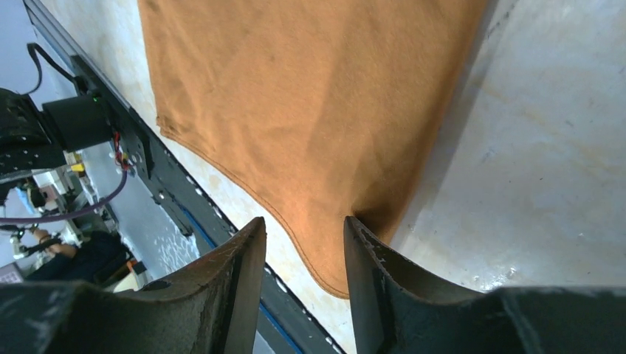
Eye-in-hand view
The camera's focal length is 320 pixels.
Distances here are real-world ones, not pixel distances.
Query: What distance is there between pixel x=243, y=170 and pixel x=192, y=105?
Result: That's roughly 0.069 metres.
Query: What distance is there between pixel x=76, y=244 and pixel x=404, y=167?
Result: That's roughly 3.027 metres.
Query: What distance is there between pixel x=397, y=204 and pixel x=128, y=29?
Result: That's roughly 0.284 metres.
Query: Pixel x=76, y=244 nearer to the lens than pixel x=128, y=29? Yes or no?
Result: no
